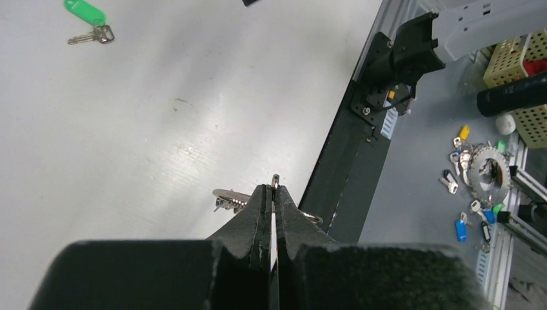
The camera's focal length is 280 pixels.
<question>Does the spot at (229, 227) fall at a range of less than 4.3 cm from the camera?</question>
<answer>no</answer>
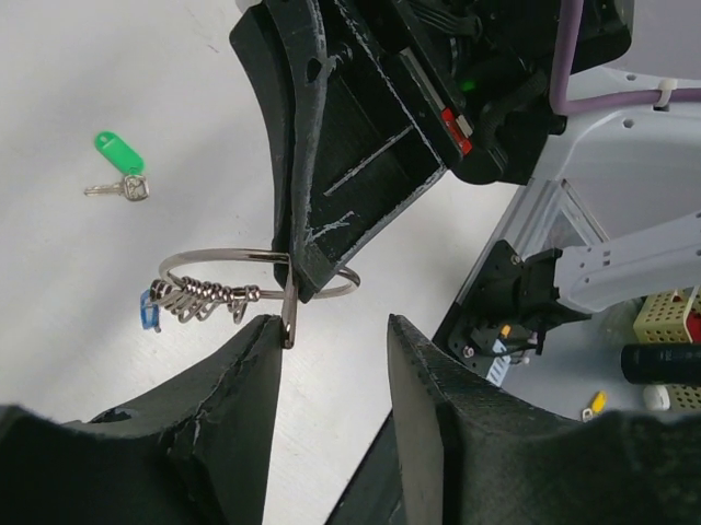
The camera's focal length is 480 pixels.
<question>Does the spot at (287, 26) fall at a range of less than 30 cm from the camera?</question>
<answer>yes</answer>
